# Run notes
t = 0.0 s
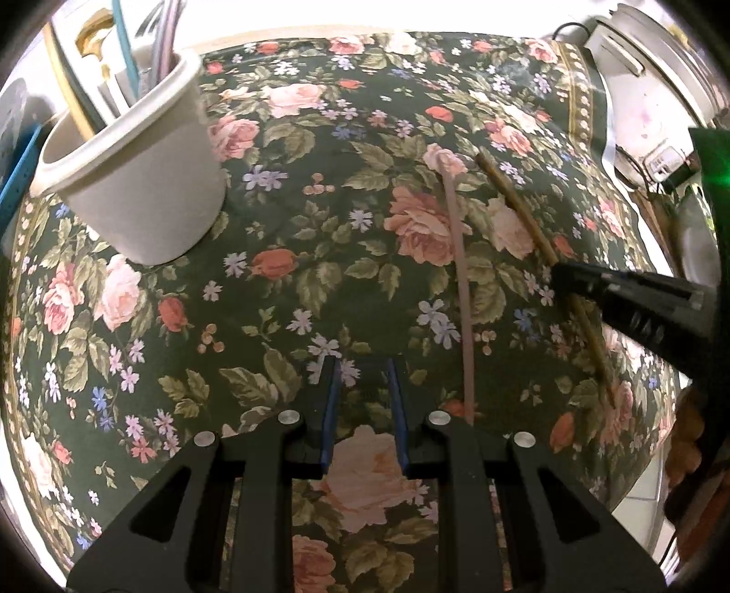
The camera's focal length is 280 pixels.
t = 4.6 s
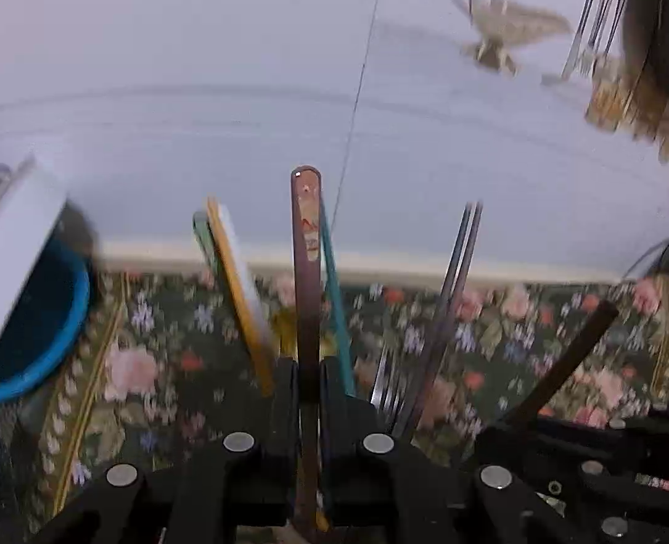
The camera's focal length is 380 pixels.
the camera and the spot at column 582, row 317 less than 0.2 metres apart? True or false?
False
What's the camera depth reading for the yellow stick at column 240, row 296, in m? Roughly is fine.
Approximately 0.15 metres
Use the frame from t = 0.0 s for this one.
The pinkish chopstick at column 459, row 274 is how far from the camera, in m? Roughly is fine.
Approximately 0.16 metres
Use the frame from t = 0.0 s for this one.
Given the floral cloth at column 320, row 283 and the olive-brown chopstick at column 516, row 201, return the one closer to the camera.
The floral cloth
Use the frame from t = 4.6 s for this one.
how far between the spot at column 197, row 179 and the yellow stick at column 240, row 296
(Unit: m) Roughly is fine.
Approximately 0.19 metres
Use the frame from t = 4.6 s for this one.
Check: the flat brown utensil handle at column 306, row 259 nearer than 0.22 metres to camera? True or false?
True
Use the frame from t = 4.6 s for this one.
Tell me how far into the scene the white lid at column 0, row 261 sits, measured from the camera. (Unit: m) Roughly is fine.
Approximately 0.16 metres
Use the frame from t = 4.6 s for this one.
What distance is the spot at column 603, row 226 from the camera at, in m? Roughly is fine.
Approximately 0.38 metres
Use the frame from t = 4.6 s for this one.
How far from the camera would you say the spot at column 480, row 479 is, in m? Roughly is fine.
Approximately 0.06 metres
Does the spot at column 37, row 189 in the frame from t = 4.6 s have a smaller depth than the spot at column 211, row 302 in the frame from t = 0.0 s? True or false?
False
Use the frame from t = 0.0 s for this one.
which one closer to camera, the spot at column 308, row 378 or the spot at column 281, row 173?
The spot at column 308, row 378
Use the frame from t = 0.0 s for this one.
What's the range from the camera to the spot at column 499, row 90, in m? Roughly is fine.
Approximately 0.26 metres
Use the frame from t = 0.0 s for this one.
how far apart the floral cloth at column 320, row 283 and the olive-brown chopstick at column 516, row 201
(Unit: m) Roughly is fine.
Approximately 0.16 metres
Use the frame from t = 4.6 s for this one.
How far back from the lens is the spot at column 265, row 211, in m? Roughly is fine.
Approximately 0.33 metres
